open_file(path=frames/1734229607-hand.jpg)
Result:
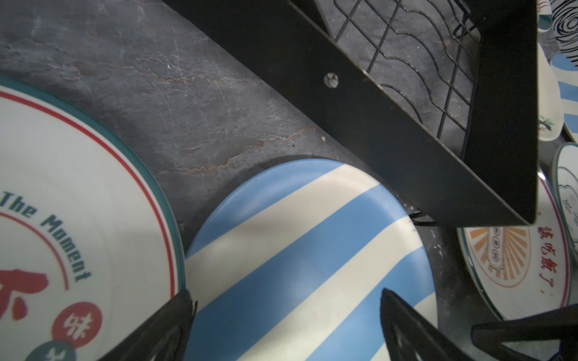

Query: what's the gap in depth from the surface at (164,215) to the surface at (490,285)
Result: 9.9 centimeters.
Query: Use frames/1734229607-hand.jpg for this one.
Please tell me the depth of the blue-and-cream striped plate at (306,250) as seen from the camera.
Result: 14.9 centimeters.
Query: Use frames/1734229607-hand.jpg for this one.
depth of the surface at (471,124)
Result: 20.6 centimeters.
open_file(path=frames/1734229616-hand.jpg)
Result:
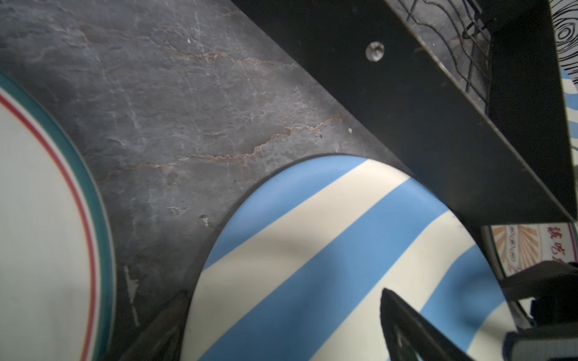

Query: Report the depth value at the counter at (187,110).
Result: 11.4 centimeters.
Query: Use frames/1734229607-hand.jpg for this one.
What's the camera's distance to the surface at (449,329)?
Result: 18.5 centimeters.
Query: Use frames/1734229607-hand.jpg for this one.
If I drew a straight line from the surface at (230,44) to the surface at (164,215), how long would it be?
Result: 10.1 centimeters.
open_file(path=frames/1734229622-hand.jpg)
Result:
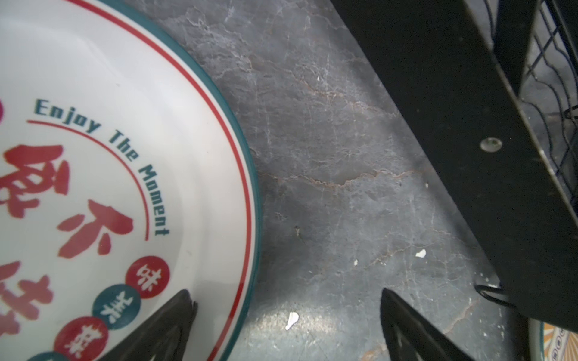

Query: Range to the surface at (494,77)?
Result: 9.3 centimeters.
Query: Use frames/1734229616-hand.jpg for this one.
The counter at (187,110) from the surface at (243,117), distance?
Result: 3.2 centimeters.
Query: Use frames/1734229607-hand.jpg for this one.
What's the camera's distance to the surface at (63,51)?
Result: 11.9 centimeters.
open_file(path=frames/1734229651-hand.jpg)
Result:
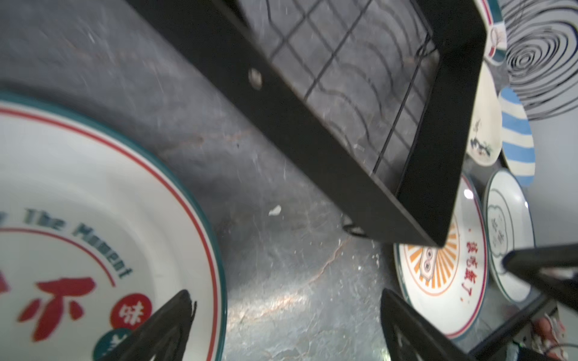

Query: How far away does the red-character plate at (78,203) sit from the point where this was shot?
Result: 10.9 centimeters.
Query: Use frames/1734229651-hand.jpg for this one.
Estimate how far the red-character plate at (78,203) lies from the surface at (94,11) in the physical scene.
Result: 10.8 centimeters.
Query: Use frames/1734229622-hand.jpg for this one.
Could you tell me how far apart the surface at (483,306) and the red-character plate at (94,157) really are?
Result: 31.1 centimeters.
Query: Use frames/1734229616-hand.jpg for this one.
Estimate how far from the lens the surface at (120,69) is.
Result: 10.4 centimeters.
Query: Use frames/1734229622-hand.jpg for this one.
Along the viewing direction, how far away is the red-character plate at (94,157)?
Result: 9.9 centimeters.
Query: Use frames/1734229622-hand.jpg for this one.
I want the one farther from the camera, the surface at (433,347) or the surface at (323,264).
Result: The surface at (323,264).
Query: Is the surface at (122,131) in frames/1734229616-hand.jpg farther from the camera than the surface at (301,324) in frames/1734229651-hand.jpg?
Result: No.
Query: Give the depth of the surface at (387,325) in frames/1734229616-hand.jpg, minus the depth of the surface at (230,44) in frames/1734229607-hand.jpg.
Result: -3.7 centimeters.
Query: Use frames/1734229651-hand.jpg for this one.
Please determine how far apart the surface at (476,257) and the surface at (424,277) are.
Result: 10.9 centimeters.
